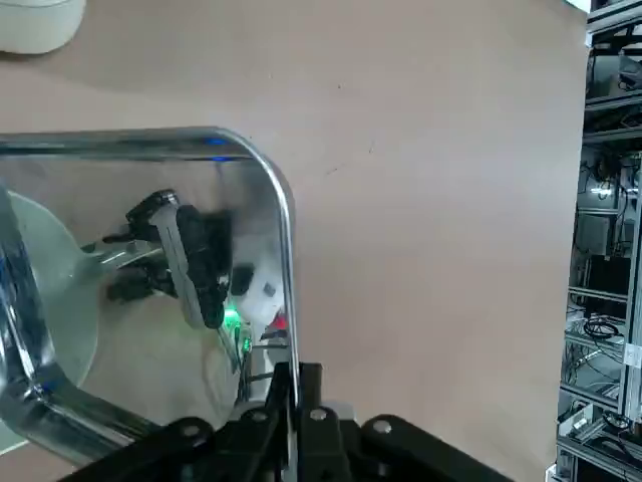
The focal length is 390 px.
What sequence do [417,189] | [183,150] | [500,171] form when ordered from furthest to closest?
1. [500,171]
2. [417,189]
3. [183,150]

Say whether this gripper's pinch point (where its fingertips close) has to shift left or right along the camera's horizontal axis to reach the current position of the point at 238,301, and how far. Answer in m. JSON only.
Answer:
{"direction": "left", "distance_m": 0.039}

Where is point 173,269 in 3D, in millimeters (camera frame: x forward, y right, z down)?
(230, -89, 16)

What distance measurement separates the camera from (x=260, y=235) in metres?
0.20

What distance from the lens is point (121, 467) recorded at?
88mm

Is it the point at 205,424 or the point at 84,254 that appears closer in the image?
the point at 205,424

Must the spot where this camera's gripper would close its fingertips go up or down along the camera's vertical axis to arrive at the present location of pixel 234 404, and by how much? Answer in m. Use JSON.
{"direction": "down", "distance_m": 0.039}

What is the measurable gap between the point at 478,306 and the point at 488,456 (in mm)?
353

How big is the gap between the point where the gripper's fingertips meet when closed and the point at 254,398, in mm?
71

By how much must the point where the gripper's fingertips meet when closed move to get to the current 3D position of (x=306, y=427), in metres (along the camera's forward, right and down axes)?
(-0.053, 0.004, -0.005)

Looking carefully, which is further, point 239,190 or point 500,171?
point 500,171

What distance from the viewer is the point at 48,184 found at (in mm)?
241

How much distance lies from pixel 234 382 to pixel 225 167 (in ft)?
0.40

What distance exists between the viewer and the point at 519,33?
0.75 metres

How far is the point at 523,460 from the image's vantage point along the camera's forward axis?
0.93 m

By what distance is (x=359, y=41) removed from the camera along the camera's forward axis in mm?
539

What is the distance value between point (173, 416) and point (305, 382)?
0.16 meters

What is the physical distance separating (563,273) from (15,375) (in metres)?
1.06

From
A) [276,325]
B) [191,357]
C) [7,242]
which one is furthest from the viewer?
[7,242]

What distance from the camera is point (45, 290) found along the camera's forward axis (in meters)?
0.27

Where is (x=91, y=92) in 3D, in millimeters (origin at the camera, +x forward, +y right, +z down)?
(367, -220, -143)

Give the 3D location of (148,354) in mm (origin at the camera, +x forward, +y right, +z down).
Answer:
(250, -112, 72)

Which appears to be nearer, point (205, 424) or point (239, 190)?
point (205, 424)

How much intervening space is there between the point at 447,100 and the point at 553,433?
919mm

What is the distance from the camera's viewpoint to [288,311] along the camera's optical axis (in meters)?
0.16

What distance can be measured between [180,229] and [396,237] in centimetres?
44.3

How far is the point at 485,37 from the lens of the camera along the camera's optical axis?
0.69 meters
